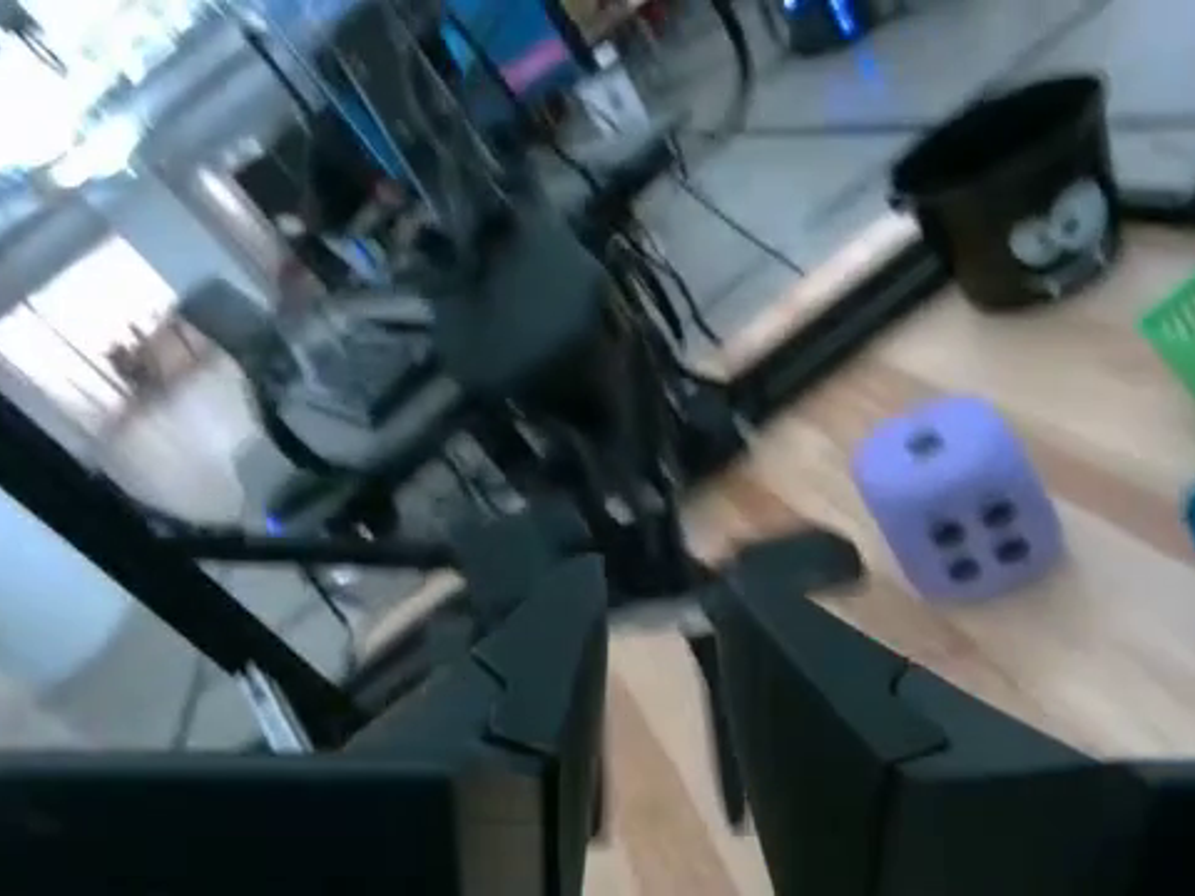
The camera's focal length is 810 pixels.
Would the purple die at x=954, y=506 go between two walls 20 cm apart? -> Yes
Find the depth of the purple die at x=954, y=506. -> 39.5 cm
